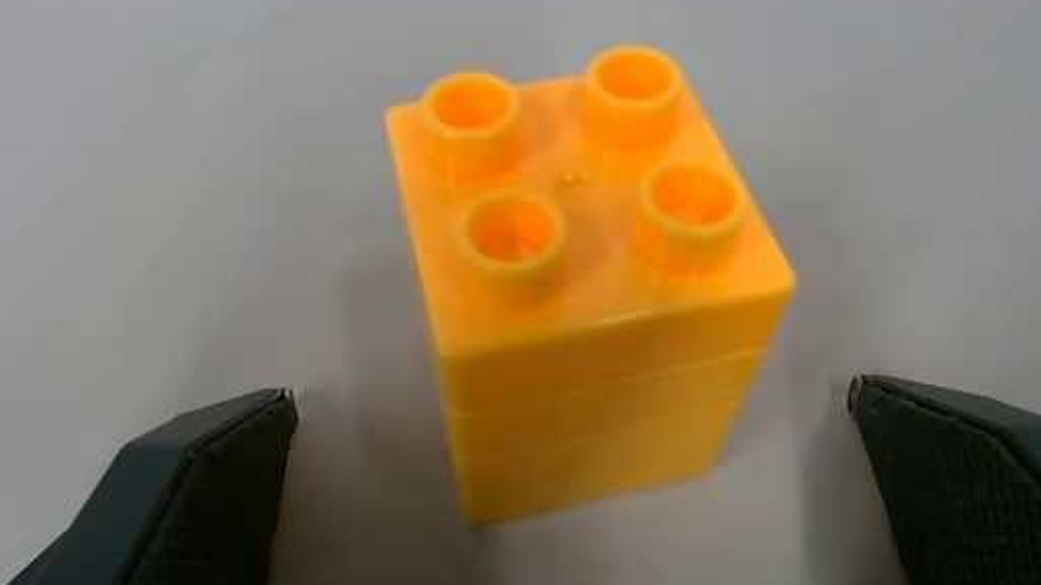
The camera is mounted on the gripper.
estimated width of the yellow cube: 3.3 centimetres
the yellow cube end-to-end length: 4.8 centimetres
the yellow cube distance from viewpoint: 7.4 centimetres
